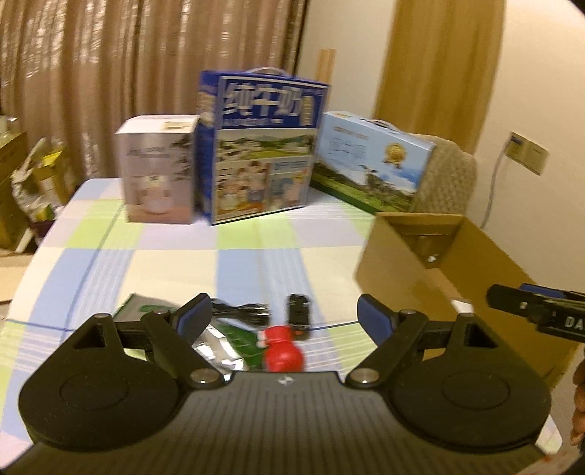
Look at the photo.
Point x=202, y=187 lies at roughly 493 mm from the camera.
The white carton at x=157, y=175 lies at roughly 424 mm from the camera.
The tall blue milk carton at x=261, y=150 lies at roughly 468 mm from the camera.
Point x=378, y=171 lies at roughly 583 mm from the camera.
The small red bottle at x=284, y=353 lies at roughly 271 mm from the camera.
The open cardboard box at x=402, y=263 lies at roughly 317 mm from the camera.
